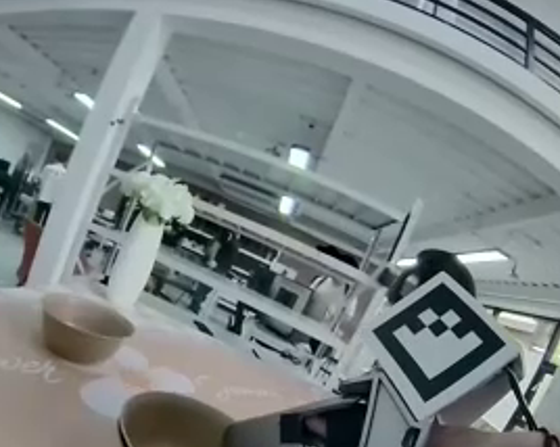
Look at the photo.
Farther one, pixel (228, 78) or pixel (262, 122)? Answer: Pixel (262, 122) lies farther out.
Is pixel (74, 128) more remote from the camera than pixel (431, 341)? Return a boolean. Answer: True
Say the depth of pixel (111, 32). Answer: About 2.81 m from the camera.
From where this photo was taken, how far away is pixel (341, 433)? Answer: Close to 0.17 m.
